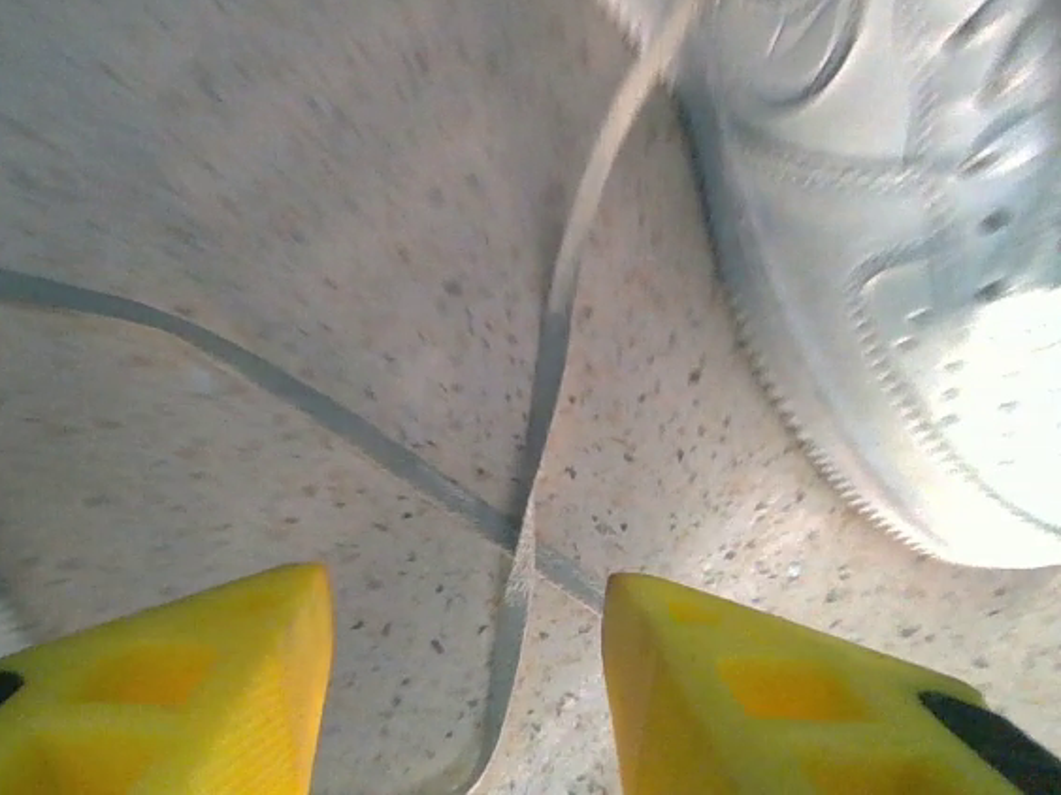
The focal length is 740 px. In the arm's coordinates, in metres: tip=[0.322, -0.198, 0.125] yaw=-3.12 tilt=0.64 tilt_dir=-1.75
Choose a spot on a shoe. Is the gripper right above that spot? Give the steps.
Shoe: at (869, 80)
Where the gripper would land: (413, 529)
Error right in the image ≈ 0.087 m
Error up in the image ≈ 0.096 m
Image right, in the arm's axes = (cos(yaw), sin(yaw)) = (cos(-3.12), sin(-3.12)) = (-1.000, -0.022)
Image up, in the arm's axes = (-sin(yaw), cos(yaw)) = (0.022, -1.000)
Move = error right × image right + error up × image up = 0.087 × (-1.000, -0.022) + 0.096 × (0.022, -1.000) = (-0.085, -0.098) m
Goal = tip + move = (0.322, -0.198) + (-0.085, -0.098) = (0.237, -0.296) m
Distance to move = √((-0.085)² + (-0.098)²) = 0.130 m
Lined up (within 0.02 m)? 0.130 ≥ 0.02, so no
